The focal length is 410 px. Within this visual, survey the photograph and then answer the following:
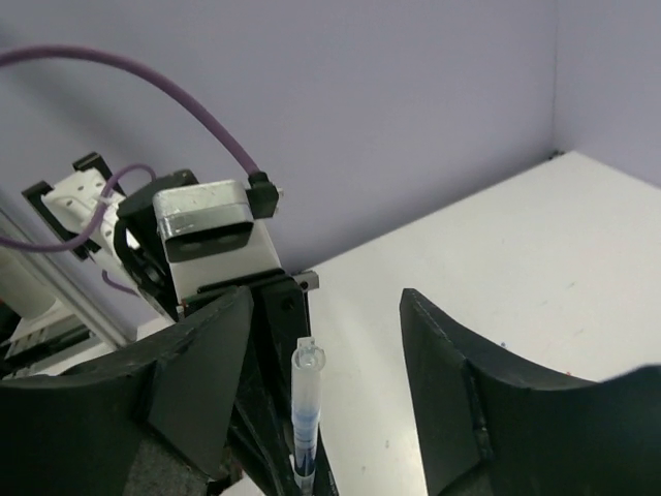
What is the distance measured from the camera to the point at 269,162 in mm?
716

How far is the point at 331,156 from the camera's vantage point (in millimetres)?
750

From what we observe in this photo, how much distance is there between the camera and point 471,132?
82.3cm

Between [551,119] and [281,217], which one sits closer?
[281,217]

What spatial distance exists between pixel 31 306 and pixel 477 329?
0.990 metres

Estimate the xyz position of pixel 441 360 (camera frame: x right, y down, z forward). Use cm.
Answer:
(2.2, 2.5, 8.6)

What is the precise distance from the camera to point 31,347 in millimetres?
877

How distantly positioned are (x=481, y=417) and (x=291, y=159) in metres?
0.697

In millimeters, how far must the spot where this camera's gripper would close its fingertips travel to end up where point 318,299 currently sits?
593

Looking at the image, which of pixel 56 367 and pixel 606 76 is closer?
pixel 606 76

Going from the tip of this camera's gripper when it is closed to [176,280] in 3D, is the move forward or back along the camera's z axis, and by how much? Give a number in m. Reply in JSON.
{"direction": "forward", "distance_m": 0.062}

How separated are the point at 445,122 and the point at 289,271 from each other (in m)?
0.433

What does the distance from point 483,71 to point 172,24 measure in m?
0.545

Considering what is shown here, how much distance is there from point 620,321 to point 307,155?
1.782 ft

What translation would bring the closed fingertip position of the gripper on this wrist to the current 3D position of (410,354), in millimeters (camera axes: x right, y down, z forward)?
(28, 15, -25)

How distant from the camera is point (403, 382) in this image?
0.558 meters

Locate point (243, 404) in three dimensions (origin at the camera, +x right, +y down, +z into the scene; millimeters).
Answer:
(-48, 79, 199)

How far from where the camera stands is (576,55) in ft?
2.468

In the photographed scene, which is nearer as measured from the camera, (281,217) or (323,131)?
(323,131)

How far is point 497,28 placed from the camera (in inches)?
28.60

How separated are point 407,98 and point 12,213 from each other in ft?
2.210

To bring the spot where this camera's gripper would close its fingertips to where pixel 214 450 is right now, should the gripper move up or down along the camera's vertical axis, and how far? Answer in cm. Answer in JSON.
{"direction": "down", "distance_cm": 3.6}

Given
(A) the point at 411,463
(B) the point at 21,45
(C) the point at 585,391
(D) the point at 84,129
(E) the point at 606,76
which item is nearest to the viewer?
(C) the point at 585,391

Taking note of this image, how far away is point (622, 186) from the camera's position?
0.729m

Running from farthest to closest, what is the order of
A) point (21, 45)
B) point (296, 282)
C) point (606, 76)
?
point (606, 76)
point (21, 45)
point (296, 282)

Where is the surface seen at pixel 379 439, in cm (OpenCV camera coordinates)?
(5.0, 24.5, 50.7)

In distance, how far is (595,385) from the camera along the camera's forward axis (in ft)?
0.130
